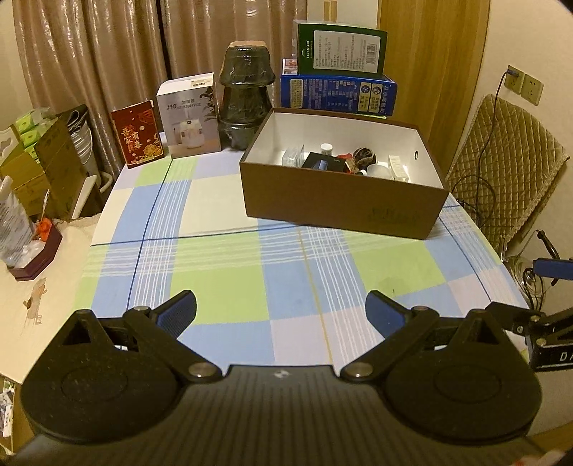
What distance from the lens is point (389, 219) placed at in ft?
1.391

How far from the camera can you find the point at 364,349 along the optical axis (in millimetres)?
312

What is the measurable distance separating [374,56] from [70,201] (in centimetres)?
133.1

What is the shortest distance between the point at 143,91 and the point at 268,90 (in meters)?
1.136

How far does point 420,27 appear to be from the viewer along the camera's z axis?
1.918 ft

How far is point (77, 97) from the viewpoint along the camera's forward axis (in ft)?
3.768

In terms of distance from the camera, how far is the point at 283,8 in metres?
1.104

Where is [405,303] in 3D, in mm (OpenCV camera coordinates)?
(185, 111, 355)

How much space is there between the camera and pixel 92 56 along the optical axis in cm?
99.3

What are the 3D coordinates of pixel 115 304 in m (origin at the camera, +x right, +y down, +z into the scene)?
(-0.263, 0.119, 0.353)

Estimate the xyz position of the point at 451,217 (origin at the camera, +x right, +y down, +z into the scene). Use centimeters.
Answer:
(36.0, -2.5, 48.5)

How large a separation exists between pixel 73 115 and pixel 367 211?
154.5 centimetres

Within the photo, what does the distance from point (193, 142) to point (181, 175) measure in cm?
9.6

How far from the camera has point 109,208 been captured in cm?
50.9

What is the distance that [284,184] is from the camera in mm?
415

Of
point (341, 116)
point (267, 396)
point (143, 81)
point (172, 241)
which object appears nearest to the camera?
point (267, 396)

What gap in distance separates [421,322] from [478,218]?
103.3 cm

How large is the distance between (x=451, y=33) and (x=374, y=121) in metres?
0.580

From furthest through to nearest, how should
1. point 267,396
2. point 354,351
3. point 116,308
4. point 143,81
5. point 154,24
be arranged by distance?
point 143,81 > point 154,24 > point 116,308 > point 354,351 > point 267,396

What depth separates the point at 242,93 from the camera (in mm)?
541

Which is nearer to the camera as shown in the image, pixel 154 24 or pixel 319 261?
pixel 319 261

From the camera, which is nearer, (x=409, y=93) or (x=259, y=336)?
(x=259, y=336)

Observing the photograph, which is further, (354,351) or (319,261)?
(319,261)
